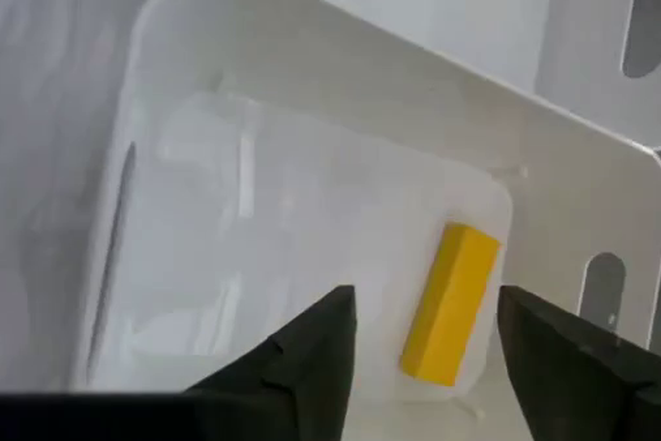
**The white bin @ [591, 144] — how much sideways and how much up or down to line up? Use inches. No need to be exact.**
right: 3 inches, up: 1 inch

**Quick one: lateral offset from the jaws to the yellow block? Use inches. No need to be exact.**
right: 1 inch

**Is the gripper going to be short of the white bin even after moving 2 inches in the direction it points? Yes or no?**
yes

